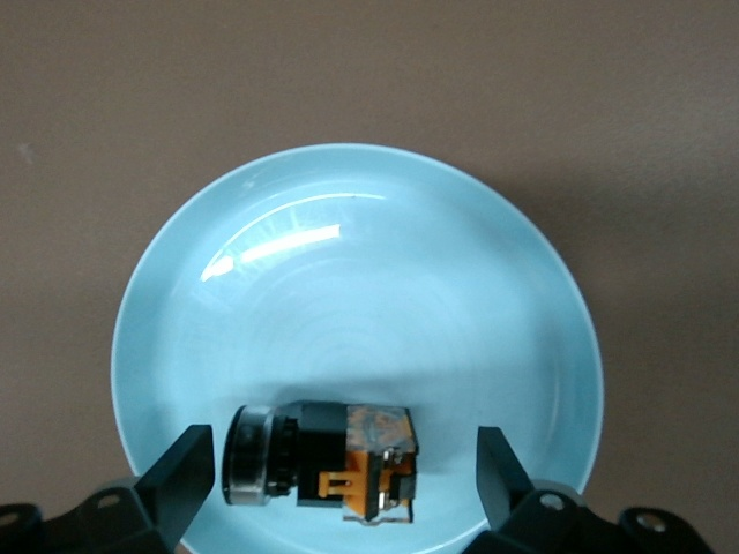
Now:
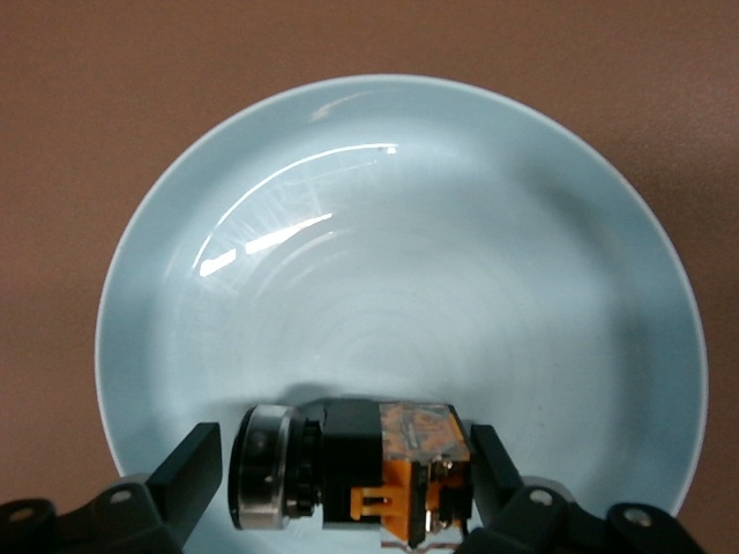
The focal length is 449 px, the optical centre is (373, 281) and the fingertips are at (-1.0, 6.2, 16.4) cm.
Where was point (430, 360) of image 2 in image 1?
[390, 369]
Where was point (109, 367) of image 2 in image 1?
[122, 371]
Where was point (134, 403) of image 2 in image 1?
[142, 401]
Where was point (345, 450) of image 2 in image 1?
[316, 442]
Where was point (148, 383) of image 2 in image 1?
[154, 384]
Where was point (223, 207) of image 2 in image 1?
[223, 239]
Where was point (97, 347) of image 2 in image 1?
[113, 354]
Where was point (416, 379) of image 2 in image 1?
[378, 384]
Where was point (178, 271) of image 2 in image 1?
[183, 290]
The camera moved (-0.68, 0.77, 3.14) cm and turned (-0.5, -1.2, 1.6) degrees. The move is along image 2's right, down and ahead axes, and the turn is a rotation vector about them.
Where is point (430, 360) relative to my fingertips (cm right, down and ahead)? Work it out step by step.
Same point in image 1: (390, 369)
Lens distortion: small
Without the rotation = (390, 369) rotated by (0.5, 1.2, -1.6) degrees = (402, 364)
Parallax in x = 402 - 430 = -28 px
Pixels from centre = 402 - 373 = 29 px
Depth = (focal length · move right - pixels from centre · move ahead) / parallax = (449 · (-0.68) - 29 · 3.14) / (-28) = (-305.32 - 91.06) / (-28) = -396.38 / (-28) = 14.2 cm
Right of the camera = (x - centre x) · depth / focal length = (430 - 373) · 14.2 / 449 = 1.8 cm
Down from the camera = (y - centre y) · depth / focal length = (360 - 281) · 14.2 / 449 = 2.5 cm
Offset = (right, down, depth) - fingertips = (1.8, 2.5, 14.2) - (-1.0, 6.2, 16.4) = (2.8, -3.7, -2.2) cm
Between the fingers? no
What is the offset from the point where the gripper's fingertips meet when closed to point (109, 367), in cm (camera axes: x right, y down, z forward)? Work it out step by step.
Same point in image 1: (122, 371)
Lens distortion: small
Without the rotation = (122, 371) rotated by (0.5, 1.2, -1.6) degrees = (137, 373)
Parallax in x = 137 - 109 = 28 px
Pixels from centre = 137 - 373 = -236 px
Depth = (focal length · move right - pixels from centre · move ahead) / parallax = (449 · (-0.68) - (-236) · 3.14) / 28 = (-305.32 - (-741.04)) / 28 = 435.72 / 28 = 15.6 cm
Right of the camera = (x - centre x) · depth / focal length = (109 - 373) · 15.6 / 449 = -9.2 cm
Down from the camera = (y - centre y) · depth / focal length = (367 - 281) · 15.6 / 449 = 3.0 cm
Offset = (right, down, depth) - fingertips = (-9.2, 3.0, 15.6) - (-1.0, 6.2, 16.4) = (-8.2, -3.2, -0.8) cm
Between the fingers? no
